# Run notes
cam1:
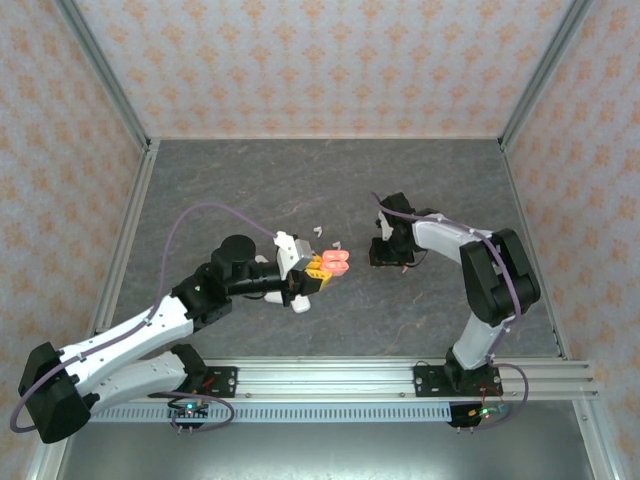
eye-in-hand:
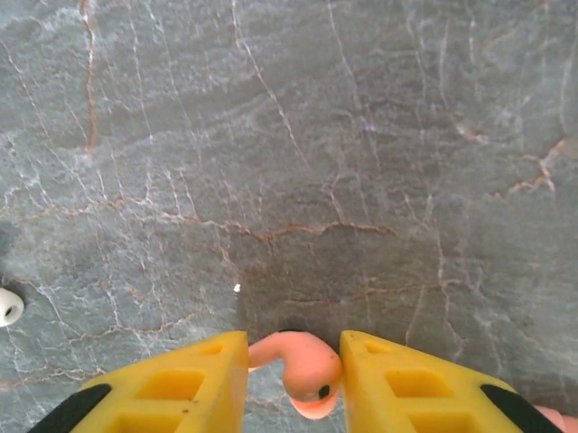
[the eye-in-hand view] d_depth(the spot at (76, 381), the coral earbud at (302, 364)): 4 centimetres.
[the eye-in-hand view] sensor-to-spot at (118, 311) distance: 11 centimetres.
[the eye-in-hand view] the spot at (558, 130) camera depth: 7 centimetres.
